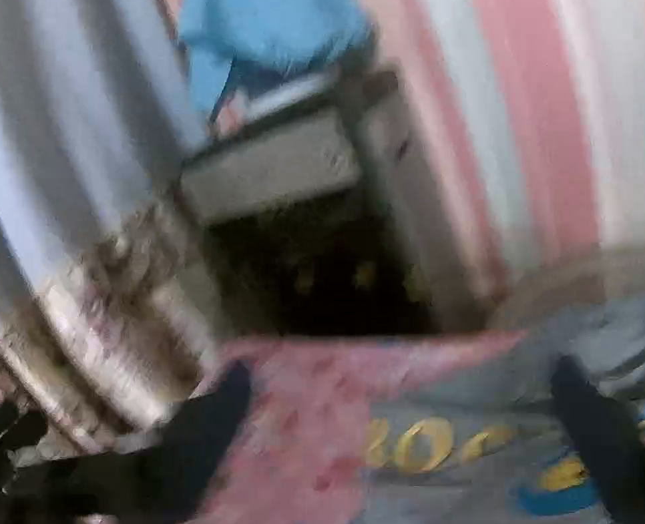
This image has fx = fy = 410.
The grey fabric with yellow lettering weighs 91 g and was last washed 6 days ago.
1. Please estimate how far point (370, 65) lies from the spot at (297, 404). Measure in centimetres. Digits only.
63.7
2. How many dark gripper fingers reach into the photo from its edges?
Two
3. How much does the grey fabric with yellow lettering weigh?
91 g
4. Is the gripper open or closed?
Open
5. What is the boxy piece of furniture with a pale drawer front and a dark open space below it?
A small cabinet or nightstand
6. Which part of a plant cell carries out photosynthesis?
The chloroplast
